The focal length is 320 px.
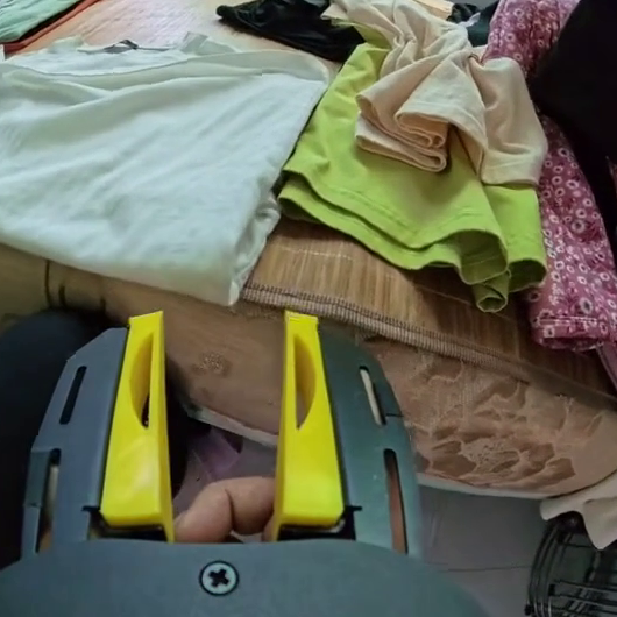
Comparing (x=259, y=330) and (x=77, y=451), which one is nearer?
(x=77, y=451)

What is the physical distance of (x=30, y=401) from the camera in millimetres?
115

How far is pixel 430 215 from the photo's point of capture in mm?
236

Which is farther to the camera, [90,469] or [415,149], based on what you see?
[415,149]

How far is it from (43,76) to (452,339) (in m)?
0.526

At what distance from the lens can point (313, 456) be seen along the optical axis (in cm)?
7.0

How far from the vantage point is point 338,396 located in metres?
0.085

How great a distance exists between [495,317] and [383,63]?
31.3cm

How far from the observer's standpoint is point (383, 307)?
0.660 ft

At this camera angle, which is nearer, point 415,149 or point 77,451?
point 77,451

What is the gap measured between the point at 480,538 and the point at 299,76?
96.3 cm

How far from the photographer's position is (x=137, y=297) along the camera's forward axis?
0.186 meters

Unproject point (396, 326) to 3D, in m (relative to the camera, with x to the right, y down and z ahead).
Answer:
(0.054, 0.010, 0.198)

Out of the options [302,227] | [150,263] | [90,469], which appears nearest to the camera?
[90,469]

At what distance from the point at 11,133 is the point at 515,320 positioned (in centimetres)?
48.3

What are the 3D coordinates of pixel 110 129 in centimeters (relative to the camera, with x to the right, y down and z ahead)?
(-16.4, -16.4, 22.7)

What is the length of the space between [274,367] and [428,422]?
0.388 ft

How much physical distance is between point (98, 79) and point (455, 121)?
359mm

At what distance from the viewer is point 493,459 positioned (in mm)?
246

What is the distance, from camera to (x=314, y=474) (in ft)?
0.217

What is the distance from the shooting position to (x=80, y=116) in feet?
0.760

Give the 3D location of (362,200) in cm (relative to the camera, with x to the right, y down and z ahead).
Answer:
(4.1, -7.6, 22.9)

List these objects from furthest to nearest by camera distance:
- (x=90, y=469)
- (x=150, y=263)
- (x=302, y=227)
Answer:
1. (x=302, y=227)
2. (x=150, y=263)
3. (x=90, y=469)
